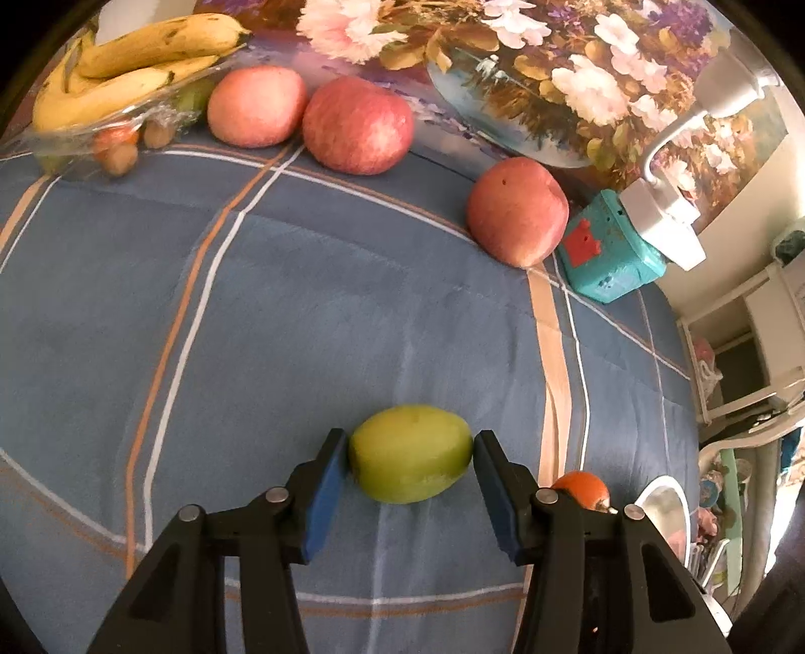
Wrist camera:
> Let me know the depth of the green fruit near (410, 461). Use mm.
100 mm.
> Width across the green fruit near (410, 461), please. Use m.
0.048 m.
